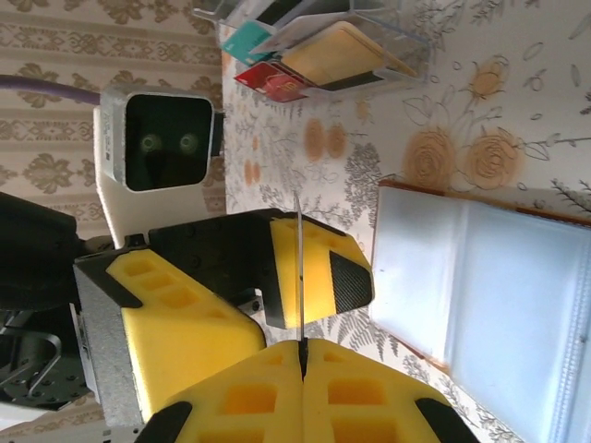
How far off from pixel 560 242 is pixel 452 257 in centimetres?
5.8

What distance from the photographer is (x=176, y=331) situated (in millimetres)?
100

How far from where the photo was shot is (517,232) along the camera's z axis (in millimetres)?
150

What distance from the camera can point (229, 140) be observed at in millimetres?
617

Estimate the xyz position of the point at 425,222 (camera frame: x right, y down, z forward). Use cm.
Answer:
(7.2, 0.1, 20.5)

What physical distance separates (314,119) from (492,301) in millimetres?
224

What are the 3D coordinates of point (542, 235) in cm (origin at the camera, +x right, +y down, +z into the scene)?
(9.6, 0.6, 14.0)

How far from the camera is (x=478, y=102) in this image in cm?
17.5

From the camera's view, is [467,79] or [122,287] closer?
[122,287]

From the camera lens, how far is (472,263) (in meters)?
0.175

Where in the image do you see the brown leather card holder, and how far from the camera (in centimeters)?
(480, 305), 17.1 centimeters

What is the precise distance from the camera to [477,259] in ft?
0.562

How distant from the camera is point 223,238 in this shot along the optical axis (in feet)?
0.611

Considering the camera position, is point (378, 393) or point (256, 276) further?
point (256, 276)

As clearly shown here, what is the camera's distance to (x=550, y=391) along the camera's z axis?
140 millimetres

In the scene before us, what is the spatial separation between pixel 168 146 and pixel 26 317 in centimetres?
14.7

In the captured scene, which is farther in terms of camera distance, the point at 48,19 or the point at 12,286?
the point at 48,19

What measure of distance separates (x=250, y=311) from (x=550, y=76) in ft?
0.610
